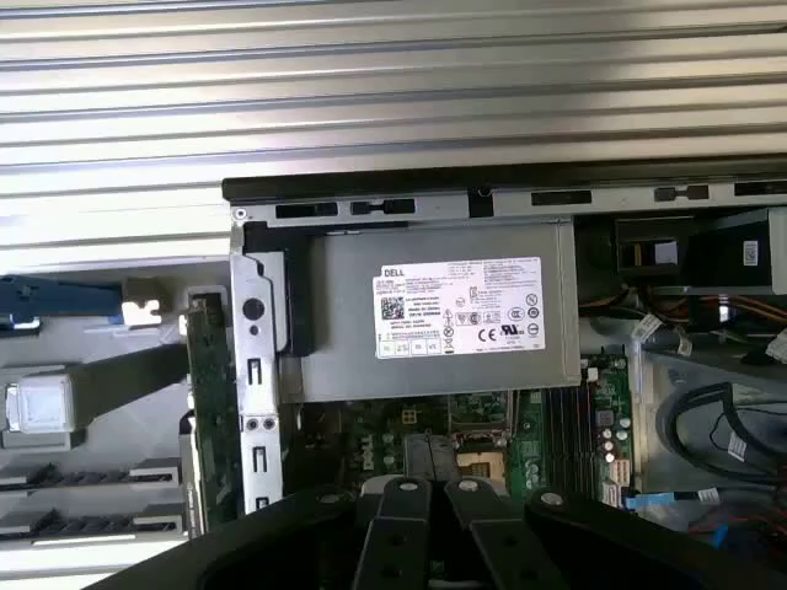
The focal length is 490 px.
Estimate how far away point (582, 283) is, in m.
0.38
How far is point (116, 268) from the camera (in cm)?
37.6
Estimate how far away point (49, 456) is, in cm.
37.1
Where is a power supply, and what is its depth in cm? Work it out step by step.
Location: (443, 309)
Edges: (313, 316), (576, 303)
Apparent size = sqrt((576 - 313)^2 + (316 - 303)^2) = 263 px
Real size: about 12.1 cm
Depth = focal length * real size / apparent size = 490 * 12.1 / 263 = 22.5 cm
